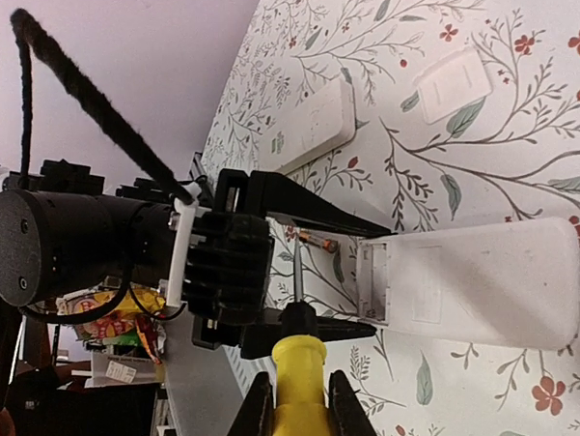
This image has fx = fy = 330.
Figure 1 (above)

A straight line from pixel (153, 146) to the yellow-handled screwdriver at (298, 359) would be 64.7 cm long.
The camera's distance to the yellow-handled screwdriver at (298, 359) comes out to 9.6 cm.
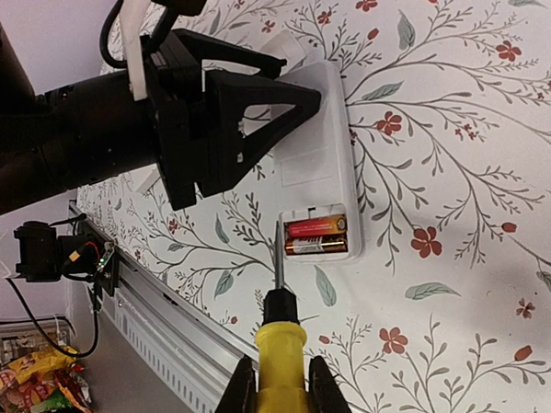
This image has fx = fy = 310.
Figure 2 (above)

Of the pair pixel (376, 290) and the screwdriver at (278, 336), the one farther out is pixel (376, 290).
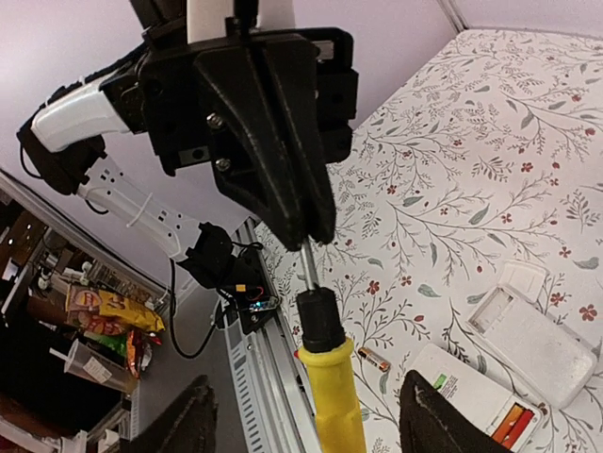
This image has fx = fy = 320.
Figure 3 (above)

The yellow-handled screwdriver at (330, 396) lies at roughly 9.5 cm from the camera.
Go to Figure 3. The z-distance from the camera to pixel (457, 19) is 63.4 cm.
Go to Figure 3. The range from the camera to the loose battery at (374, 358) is 32.6 cm.
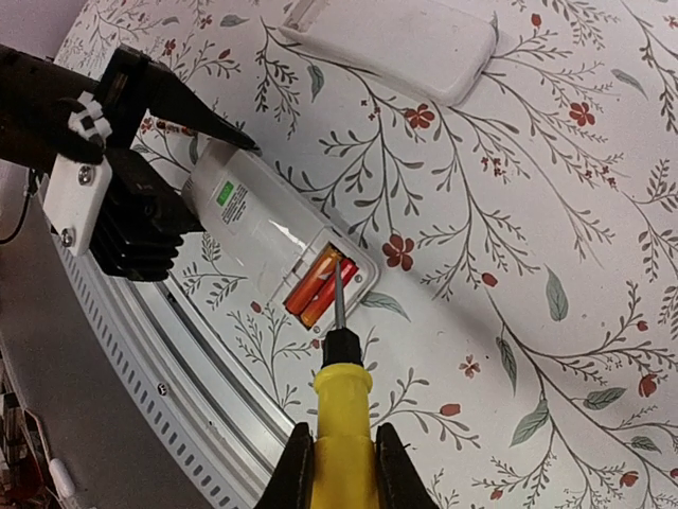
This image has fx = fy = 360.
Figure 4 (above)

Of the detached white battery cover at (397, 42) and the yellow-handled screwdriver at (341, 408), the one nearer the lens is the yellow-handled screwdriver.
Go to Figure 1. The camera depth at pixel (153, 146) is 64.2 cm.
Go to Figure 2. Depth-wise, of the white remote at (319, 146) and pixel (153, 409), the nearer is the white remote at (319, 146).
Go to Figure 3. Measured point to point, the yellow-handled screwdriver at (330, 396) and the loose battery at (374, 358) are 25.7 cm apart.
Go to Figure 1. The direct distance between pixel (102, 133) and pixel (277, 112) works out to 42.8 cm.
